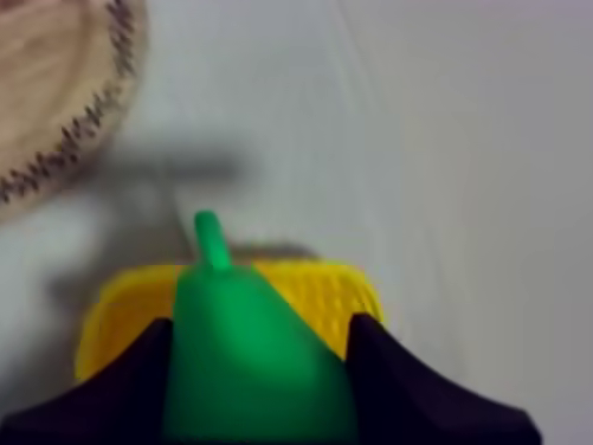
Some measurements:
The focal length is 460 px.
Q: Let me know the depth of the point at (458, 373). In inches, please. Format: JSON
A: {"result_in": 19.5}
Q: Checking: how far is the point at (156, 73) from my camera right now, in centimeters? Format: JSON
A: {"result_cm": 34.4}
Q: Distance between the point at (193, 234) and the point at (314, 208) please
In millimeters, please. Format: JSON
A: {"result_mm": 113}
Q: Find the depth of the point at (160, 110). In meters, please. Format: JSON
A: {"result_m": 0.346}
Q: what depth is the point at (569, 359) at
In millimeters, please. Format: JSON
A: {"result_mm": 383}
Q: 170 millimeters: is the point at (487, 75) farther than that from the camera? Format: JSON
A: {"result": true}
